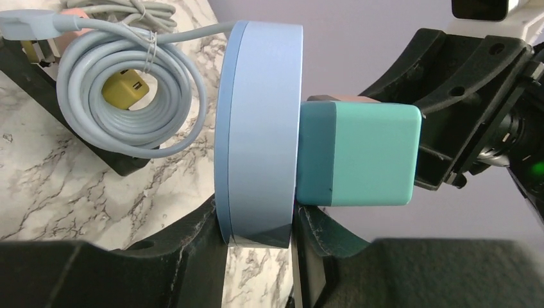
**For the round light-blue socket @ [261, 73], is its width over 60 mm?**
No.

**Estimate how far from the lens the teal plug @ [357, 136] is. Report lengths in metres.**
0.100 m.

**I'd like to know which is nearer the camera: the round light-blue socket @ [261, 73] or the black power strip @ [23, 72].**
The round light-blue socket.

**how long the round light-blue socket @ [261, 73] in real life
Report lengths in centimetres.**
9.2 cm.

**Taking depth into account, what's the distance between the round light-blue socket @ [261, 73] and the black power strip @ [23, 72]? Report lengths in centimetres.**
26.8 cm.

